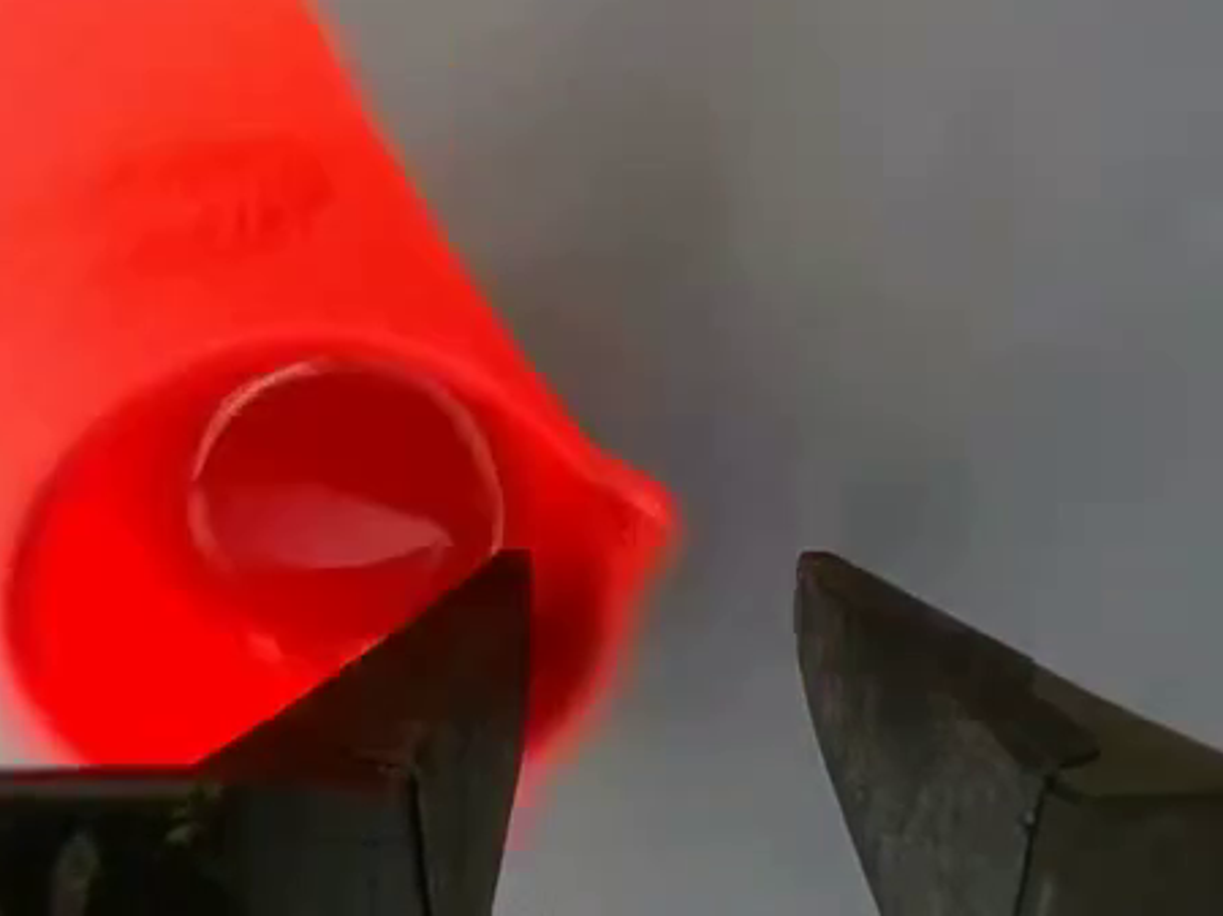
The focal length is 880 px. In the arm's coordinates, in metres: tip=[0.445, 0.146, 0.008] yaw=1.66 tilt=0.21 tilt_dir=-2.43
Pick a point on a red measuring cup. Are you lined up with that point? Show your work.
Red measuring cup: pixel (297, 525)
Going straight down, the gripper lands at: (669, 578)
Gap right in the picture ≈ -0.049 m
Gap up in the picture ≈ 0.005 m
Picture right, in the arm's axes = (cos(yaw), sin(yaw)) = (cos(1.66), sin(1.66)) = (-0.089, 0.996)
Picture up, in the arm's axes = (-sin(yaw), cos(yaw)) = (-0.996, -0.089)
Move = gap right × picture right + gap up × picture up = -0.049 × (-0.089, 0.996) + 0.005 × (-0.996, -0.089) = (-0.001, -0.049) m
Target = tip + move = (0.445, 0.146) + (-0.001, -0.049) = (0.444, 0.097) m
Distance to move = √((-0.001)² + (-0.049)²) = 0.049 m
Lined up (within 0.02 m)? 0.049 ≥ 0.02, so no
